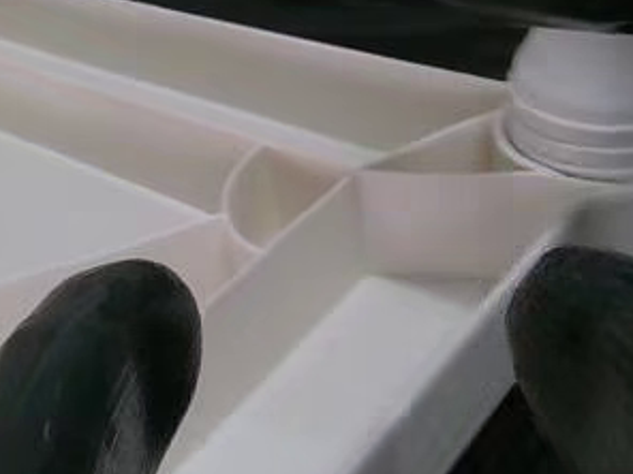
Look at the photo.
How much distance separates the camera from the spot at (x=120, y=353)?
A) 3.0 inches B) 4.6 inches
A
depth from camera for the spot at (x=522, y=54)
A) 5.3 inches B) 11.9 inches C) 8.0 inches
C
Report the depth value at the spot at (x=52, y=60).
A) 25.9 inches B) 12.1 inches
B
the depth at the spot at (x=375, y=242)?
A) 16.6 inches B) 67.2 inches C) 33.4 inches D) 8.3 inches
D
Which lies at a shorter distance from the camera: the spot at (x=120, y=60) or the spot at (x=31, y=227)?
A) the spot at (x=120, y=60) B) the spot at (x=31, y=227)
B
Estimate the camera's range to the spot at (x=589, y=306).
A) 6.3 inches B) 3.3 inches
B
